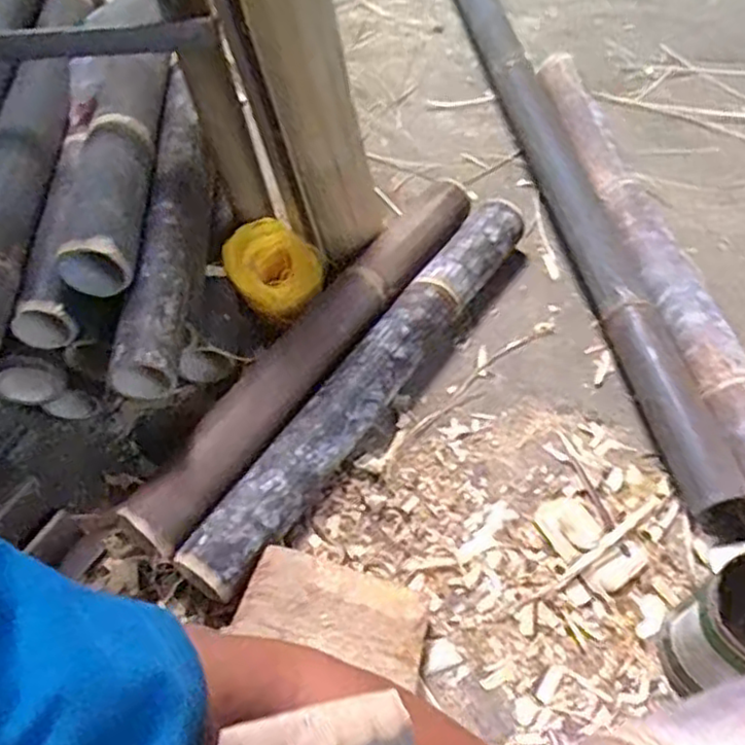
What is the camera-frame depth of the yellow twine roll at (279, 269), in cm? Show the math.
Edge pixels: (236, 230), (307, 303)
Actual size parallel to the image plane ≈ 13.2 cm
Size in pixels = √((307 − 236)² + (303 − 230)²) = 102 px
Focal length ≈ 720 px
Depth = focal length × actual size / size in pixels = 720 × 13.2 / 102 = 93.2 cm
